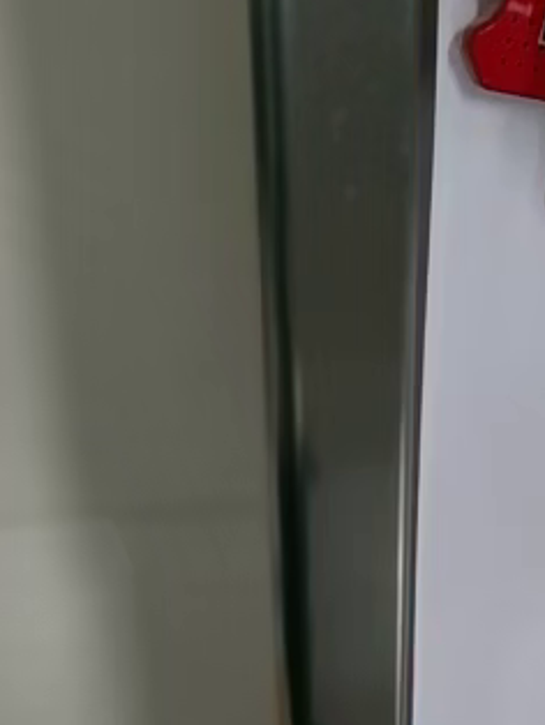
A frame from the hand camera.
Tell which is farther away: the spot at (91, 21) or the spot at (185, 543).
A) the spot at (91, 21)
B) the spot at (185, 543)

B)

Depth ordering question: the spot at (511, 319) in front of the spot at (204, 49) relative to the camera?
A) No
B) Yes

A)

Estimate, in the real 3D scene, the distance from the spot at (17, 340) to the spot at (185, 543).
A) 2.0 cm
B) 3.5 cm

B)

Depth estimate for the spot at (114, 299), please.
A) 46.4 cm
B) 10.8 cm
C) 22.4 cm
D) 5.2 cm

B)

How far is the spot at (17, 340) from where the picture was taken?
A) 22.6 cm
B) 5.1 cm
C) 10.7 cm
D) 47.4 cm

C)

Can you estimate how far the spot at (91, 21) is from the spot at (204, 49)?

1.2 cm.

